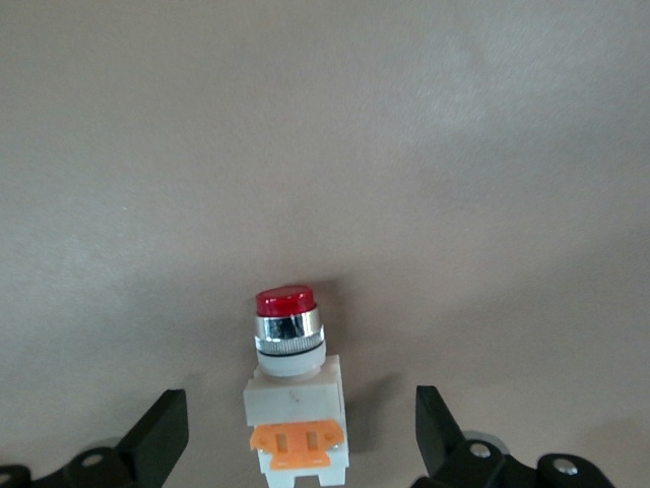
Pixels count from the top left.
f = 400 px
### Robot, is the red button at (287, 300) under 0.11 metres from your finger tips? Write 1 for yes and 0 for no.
1

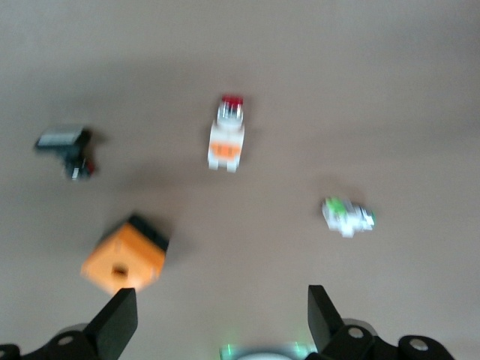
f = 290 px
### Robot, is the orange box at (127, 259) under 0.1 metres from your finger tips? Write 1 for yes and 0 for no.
0

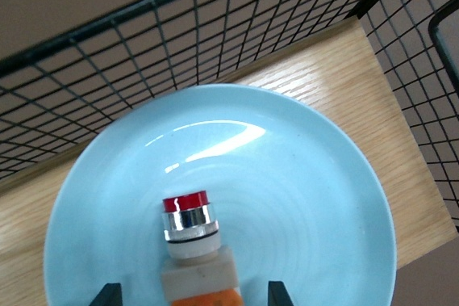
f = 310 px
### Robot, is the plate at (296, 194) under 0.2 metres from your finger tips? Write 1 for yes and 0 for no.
1

